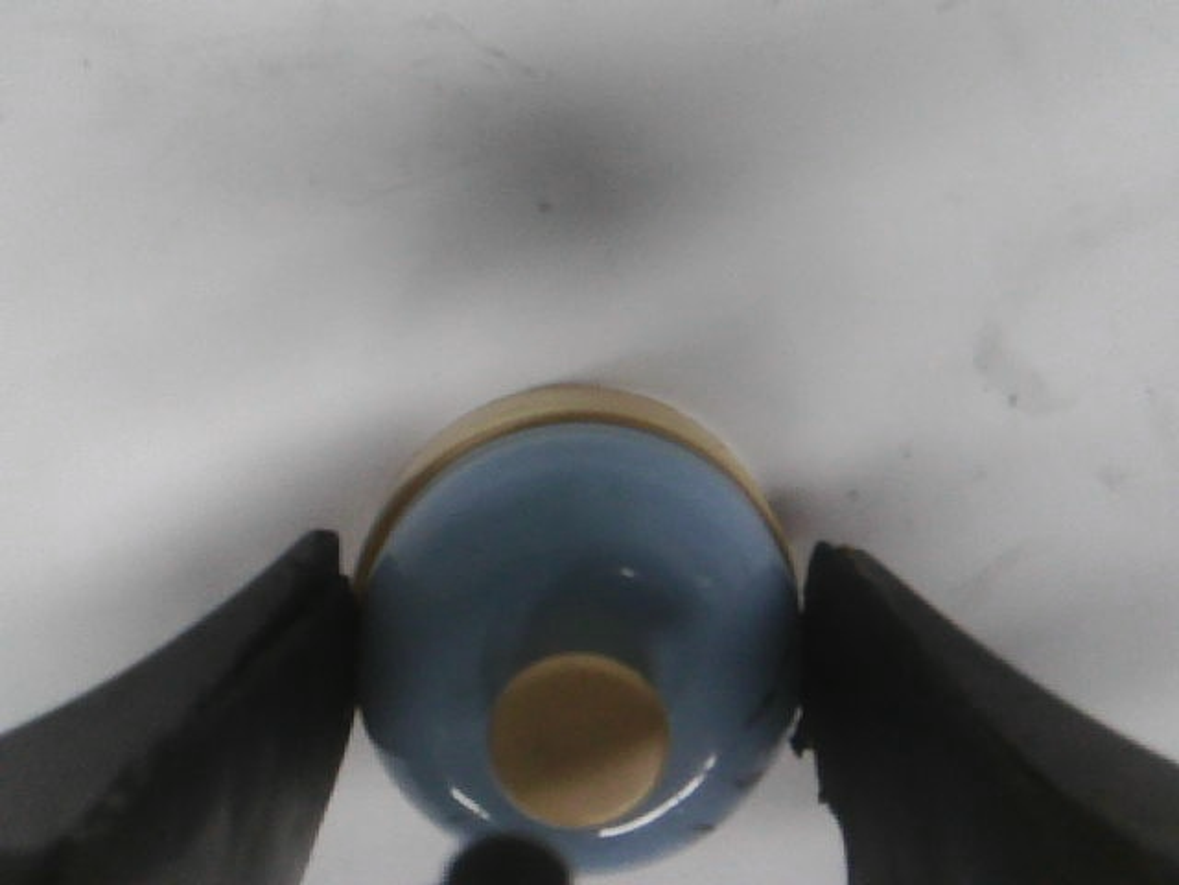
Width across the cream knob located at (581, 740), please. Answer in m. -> 0.018 m
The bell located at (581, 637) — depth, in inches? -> 3.9 in
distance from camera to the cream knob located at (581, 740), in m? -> 0.093 m
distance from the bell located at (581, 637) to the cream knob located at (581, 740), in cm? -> 1.0 cm
